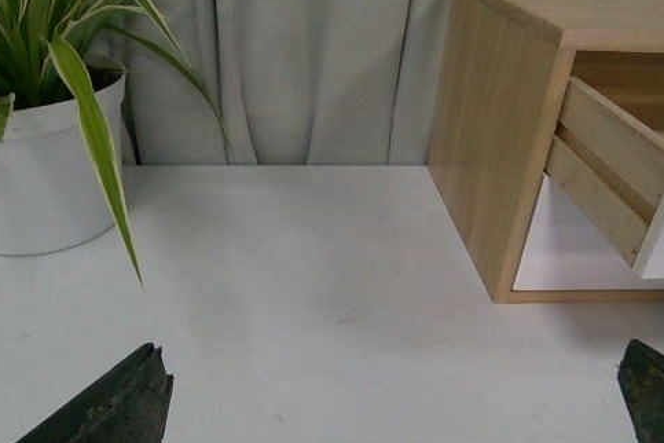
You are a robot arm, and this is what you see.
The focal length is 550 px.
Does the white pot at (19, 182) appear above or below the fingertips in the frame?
above

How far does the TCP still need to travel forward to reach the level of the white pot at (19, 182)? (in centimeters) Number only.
31.4

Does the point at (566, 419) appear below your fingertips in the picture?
yes

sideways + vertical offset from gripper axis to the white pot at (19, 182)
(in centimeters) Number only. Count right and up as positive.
(-25.1, -9.3)

